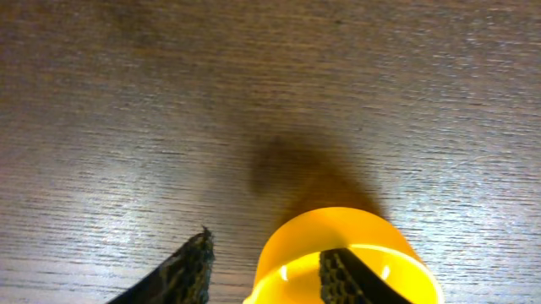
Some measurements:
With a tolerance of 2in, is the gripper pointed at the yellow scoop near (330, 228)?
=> yes
